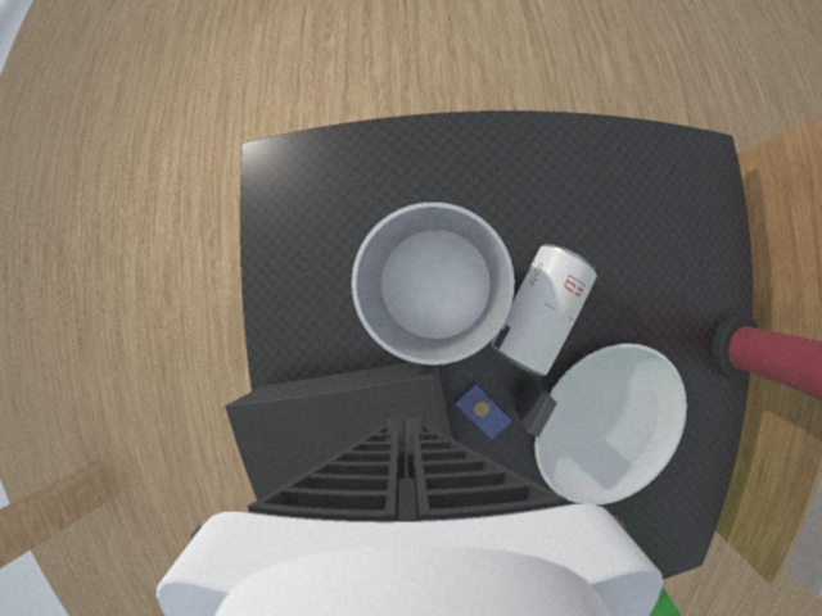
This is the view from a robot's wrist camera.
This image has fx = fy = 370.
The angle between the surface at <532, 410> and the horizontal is 89°.
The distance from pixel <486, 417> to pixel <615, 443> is 7.0 inches.
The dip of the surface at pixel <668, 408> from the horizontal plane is 26°.
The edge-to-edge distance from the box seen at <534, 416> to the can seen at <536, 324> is 0.5 inches.
